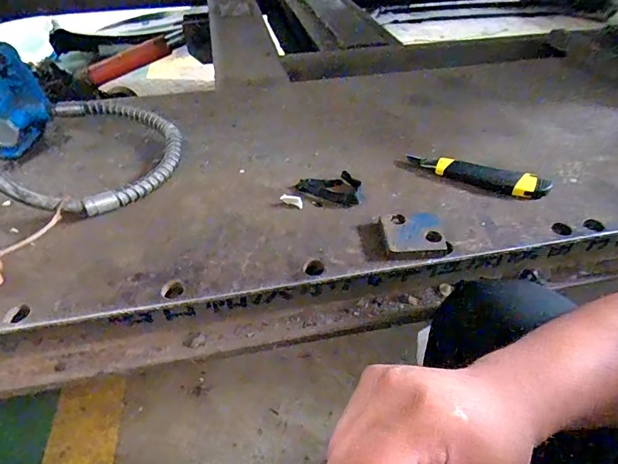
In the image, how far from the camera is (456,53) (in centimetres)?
55.5

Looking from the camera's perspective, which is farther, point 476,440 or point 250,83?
point 250,83

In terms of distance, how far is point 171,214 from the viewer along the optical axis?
527 mm

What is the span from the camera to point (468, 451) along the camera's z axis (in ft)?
0.632

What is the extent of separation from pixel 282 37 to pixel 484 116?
2.917ft

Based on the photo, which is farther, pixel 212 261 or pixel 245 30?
pixel 245 30

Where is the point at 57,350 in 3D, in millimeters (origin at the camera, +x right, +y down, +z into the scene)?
(-294, 138, 489)

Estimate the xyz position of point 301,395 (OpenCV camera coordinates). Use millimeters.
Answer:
(-15, 341, 871)

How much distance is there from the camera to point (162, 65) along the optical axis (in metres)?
2.231

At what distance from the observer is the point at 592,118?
695 mm

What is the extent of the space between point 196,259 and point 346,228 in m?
0.176

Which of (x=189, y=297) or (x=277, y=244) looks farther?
(x=277, y=244)

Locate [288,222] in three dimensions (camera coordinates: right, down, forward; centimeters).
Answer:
(-2.5, -1.1, 50.8)

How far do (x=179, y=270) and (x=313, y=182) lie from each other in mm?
205

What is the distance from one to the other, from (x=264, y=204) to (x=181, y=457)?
0.561 m

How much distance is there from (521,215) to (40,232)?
0.572 m

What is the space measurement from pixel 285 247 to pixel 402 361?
1.882ft

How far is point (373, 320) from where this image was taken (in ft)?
1.720

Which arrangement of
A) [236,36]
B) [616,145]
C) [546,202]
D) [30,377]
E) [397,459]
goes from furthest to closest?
[236,36]
[616,145]
[546,202]
[30,377]
[397,459]

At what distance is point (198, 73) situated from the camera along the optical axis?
2022mm

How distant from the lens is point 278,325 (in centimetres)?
52.6

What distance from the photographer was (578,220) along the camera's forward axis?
0.506m

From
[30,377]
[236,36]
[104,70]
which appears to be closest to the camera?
[30,377]
